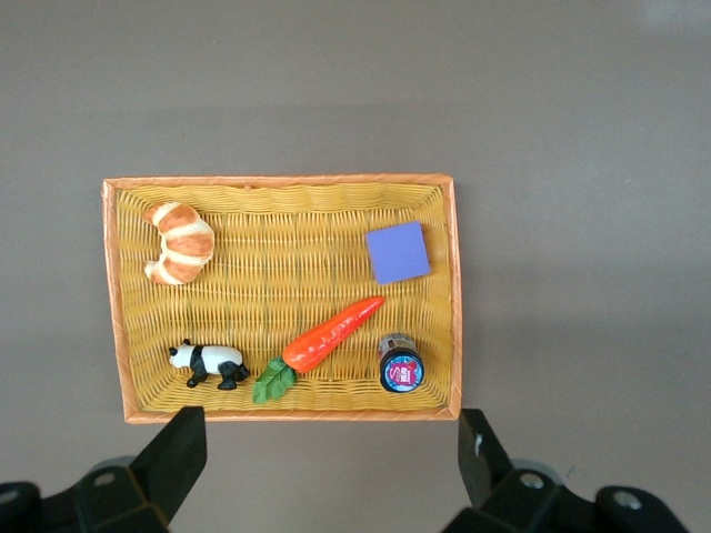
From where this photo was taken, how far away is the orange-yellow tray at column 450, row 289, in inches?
I'd estimate 19.3 in.

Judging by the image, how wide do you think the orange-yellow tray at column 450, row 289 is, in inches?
11.0 in

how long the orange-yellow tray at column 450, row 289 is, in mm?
That's around 397 mm.

